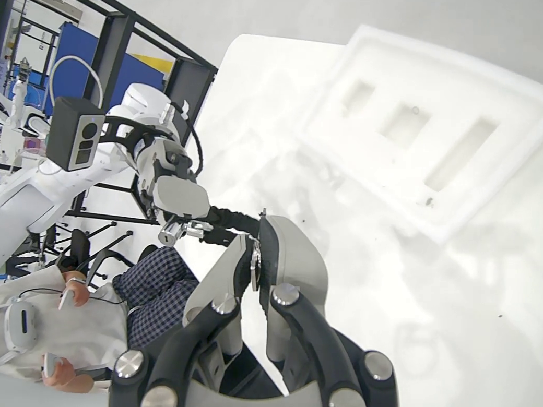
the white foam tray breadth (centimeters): 21.0
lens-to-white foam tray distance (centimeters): 32.7
